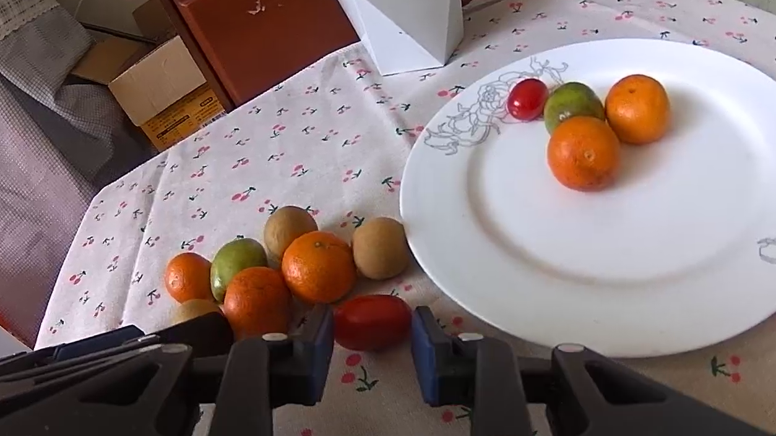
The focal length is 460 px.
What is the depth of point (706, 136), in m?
0.17
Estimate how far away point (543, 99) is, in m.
0.22
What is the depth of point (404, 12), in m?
0.30
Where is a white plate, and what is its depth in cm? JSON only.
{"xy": [714, 224], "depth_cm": 14.0}
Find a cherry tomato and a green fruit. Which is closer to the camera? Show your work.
Cherry tomato: at (367, 321), depth ≈ 16.2 cm
Green fruit: at (239, 255), depth ≈ 21.0 cm
Comparison: 16.2 < 21.0
Closer: cherry tomato
